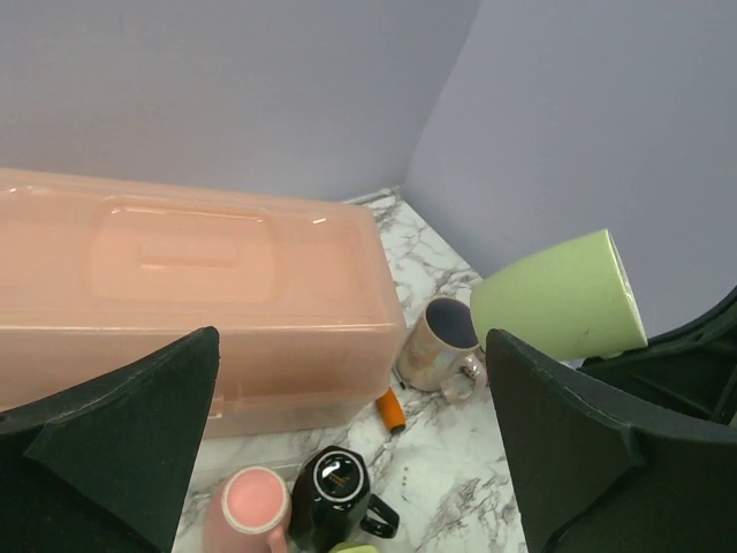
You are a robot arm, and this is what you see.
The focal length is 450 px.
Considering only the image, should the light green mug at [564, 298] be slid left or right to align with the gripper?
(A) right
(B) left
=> (B) left
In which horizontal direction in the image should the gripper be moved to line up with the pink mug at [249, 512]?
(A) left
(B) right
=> (A) left
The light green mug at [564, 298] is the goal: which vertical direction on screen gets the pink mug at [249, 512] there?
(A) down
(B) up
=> (B) up
